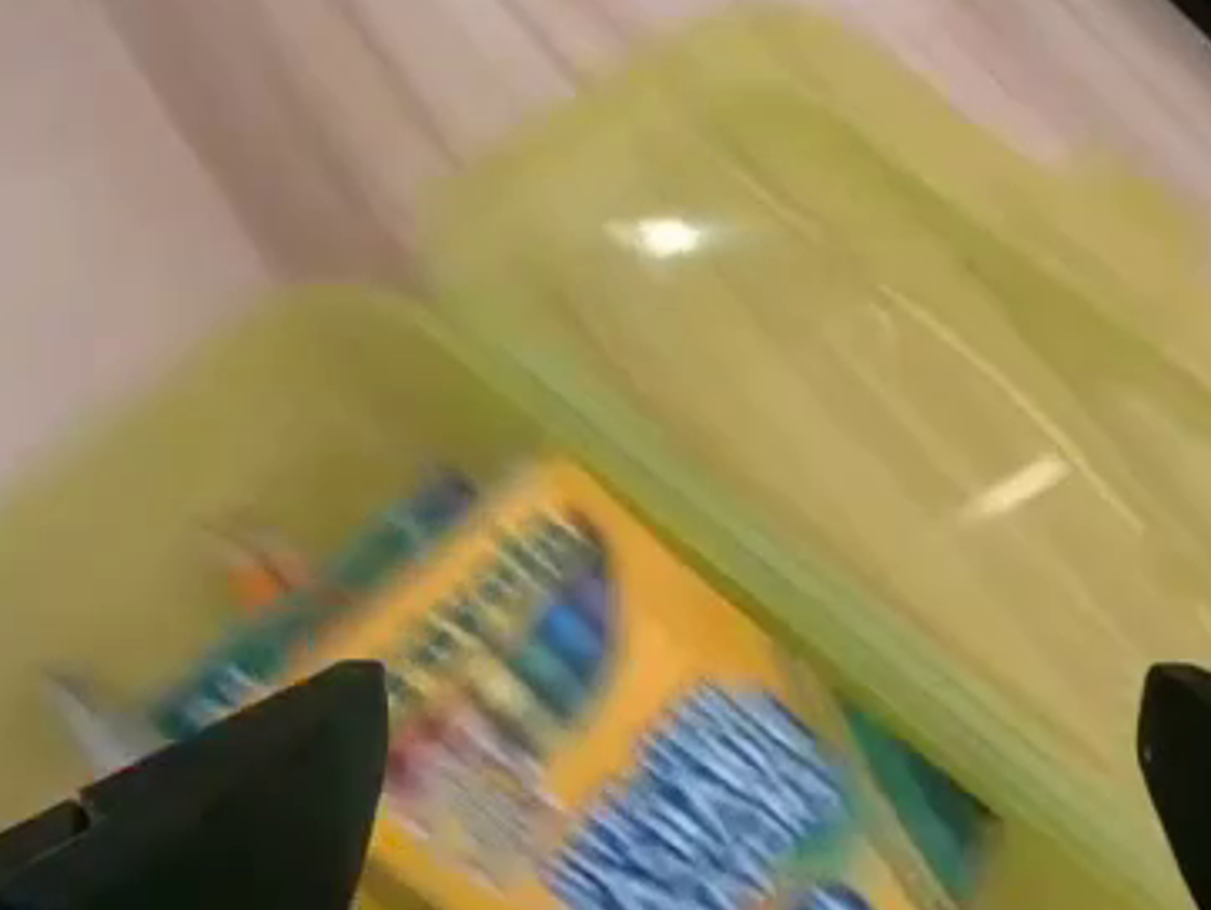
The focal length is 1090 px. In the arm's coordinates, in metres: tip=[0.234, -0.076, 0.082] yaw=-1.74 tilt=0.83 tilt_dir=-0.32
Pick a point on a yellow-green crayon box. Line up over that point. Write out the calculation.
Yellow-green crayon box: pixel (613, 761)
Where the gripper would land: (676, 826)
Gap right in the picture ≈ -0.010 m
Gap up in the picture ≈ 0.009 m
Picture right, in the arm's axes = (cos(yaw), sin(yaw)) = (cos(-1.74), sin(-1.74)) = (-0.168, -0.986)
Picture up, in the arm's axes = (-sin(yaw), cos(yaw)) = (0.986, -0.168)
Move = gap right × picture right + gap up × picture up = -0.010 × (-0.168, -0.986) + 0.009 × (0.986, -0.168) = (0.011, 0.008) m
Target = tip + move = (0.234, -0.076) + (0.011, 0.008) = (0.245, -0.068) m
Length of the move = √(0.011² + 0.008²) = 0.014 m
Already lined up (within 0.02 m)? 0.014 < 0.02, so yes
